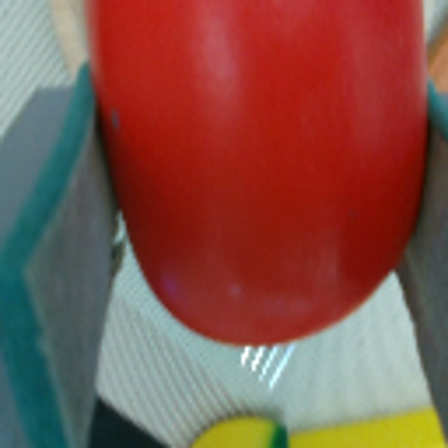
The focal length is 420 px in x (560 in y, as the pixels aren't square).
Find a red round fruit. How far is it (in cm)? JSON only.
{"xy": [267, 159], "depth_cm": 5.8}
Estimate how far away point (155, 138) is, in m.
0.061
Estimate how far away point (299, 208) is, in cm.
6.1
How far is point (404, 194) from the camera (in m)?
0.066
